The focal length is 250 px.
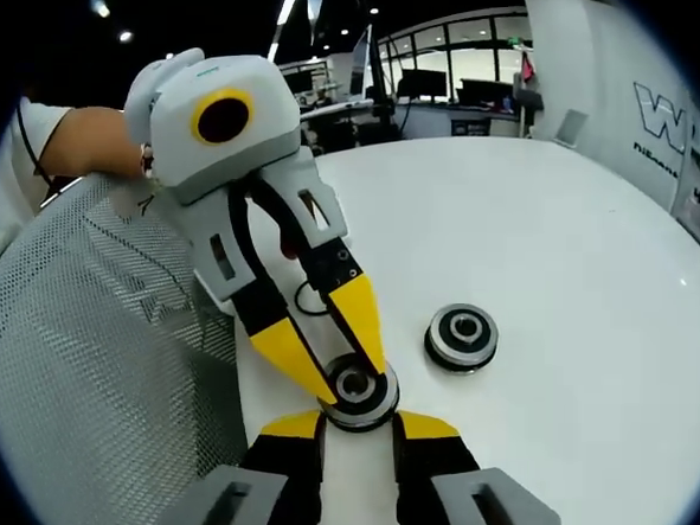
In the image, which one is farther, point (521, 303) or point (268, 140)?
point (521, 303)

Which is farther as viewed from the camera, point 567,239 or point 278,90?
point 567,239

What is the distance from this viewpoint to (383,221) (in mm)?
267

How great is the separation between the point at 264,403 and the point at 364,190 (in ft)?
0.947

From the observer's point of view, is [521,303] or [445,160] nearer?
[521,303]

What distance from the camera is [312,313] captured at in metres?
0.182

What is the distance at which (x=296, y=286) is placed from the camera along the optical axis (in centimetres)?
20.9

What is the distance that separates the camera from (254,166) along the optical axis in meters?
0.116

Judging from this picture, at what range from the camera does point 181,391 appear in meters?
0.126

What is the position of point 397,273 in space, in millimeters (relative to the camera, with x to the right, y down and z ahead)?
(39, 9, 202)

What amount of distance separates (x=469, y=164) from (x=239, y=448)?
50.0cm

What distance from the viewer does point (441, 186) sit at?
32.1 centimetres

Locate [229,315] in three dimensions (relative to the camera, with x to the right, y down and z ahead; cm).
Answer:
(-10.8, 4.5, 20.1)

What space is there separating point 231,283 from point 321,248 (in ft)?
0.157

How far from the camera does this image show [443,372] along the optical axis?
131mm

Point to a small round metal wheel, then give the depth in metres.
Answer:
[360, 389], 0.118 metres

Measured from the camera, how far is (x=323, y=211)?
0.129 metres

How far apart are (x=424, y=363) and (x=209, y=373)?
0.504 ft
